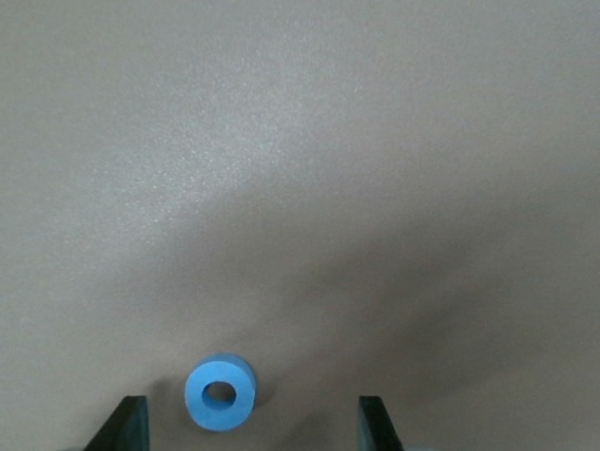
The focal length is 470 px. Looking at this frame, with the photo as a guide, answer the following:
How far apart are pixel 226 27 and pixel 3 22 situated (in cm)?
7.8

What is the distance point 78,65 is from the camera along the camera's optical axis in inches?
6.39

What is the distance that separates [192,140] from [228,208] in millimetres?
27

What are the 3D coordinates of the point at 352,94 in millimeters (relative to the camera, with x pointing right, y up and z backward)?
(18, 46, -165)

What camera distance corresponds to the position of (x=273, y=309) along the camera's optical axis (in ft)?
0.547

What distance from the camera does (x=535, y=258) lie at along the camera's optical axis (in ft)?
0.555

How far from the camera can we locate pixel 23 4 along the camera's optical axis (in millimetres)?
161

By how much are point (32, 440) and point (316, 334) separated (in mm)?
111

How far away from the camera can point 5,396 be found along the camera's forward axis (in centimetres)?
16.5

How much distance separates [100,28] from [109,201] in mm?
60

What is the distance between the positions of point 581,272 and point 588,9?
0.092 metres

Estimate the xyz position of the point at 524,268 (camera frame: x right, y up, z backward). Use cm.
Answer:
(7.9, -1.5, -16.9)

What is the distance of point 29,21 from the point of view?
0.161 meters

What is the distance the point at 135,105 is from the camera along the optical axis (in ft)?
0.536

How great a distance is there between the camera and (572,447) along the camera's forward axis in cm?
17.1

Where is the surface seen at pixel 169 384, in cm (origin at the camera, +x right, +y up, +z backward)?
(-4.7, -5.7, -16.6)

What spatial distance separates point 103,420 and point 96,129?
0.104 metres

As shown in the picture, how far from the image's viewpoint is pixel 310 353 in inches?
6.60
